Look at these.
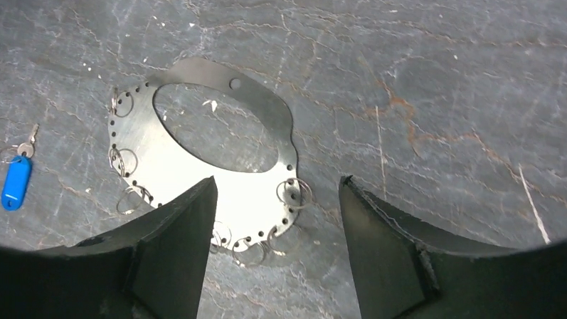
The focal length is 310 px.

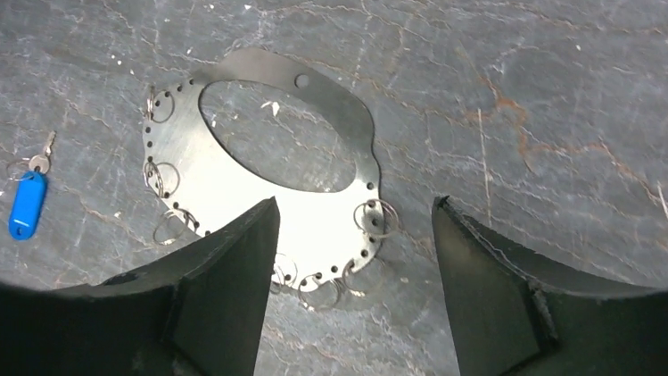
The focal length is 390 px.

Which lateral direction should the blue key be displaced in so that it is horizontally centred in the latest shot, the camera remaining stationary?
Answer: right
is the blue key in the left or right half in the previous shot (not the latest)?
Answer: left
